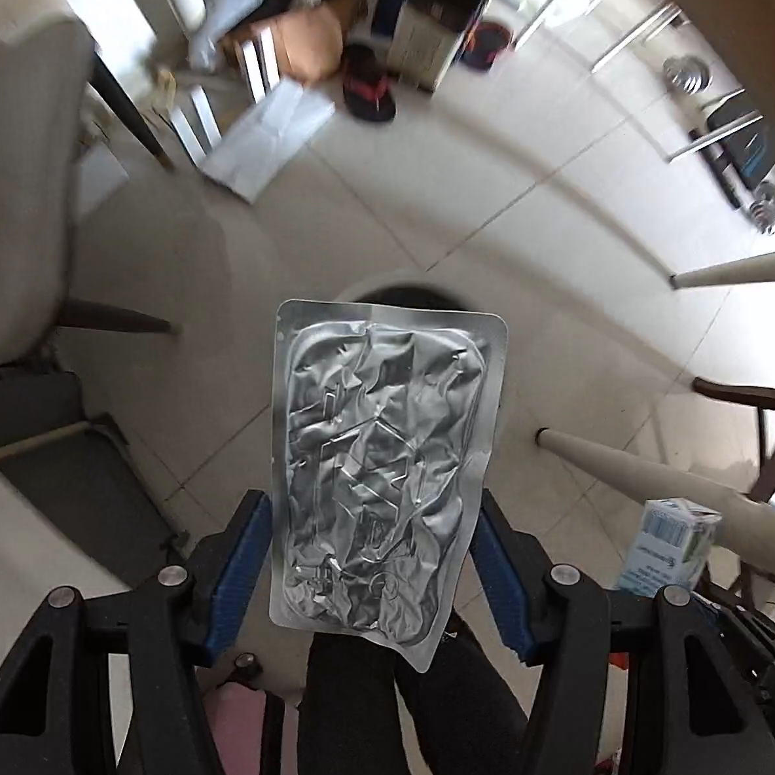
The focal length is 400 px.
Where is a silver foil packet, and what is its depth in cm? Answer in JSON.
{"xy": [383, 396], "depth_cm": 10.8}
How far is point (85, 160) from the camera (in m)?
0.52
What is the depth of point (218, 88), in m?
0.56
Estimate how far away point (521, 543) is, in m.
0.09
